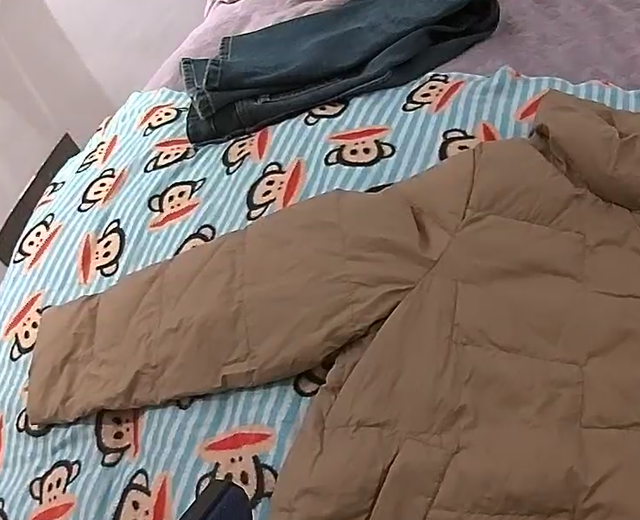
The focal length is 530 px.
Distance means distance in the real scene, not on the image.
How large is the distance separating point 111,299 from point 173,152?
23.9cm

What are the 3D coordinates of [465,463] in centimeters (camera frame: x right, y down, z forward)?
(9.2, 13.4, 32.3)

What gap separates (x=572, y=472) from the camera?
29.1cm

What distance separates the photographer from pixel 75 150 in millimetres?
1550

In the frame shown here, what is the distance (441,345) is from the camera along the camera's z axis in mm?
383

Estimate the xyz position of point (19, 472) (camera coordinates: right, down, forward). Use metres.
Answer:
(-0.341, 0.203, 0.480)

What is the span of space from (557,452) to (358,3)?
73.9 cm

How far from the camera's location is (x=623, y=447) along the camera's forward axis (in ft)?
0.95

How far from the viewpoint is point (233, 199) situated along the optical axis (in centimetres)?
61.0

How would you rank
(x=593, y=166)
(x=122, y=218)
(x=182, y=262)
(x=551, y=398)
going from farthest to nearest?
(x=122, y=218) → (x=182, y=262) → (x=593, y=166) → (x=551, y=398)

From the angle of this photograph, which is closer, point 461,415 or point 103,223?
point 461,415

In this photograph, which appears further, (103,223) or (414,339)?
(103,223)

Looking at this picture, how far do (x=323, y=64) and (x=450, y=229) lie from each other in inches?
14.13

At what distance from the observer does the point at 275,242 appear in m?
0.50

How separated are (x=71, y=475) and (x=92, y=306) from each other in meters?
0.18

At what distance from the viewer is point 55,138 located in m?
1.48

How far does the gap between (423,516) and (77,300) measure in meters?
0.45

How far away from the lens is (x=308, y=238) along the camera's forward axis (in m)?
0.48

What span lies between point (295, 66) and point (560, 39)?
363mm

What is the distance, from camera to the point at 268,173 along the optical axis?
0.62 m

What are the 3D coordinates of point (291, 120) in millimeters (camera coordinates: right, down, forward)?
(-42, -177, 671)

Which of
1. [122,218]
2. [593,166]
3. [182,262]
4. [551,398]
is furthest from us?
[122,218]

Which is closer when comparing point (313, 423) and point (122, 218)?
point (313, 423)
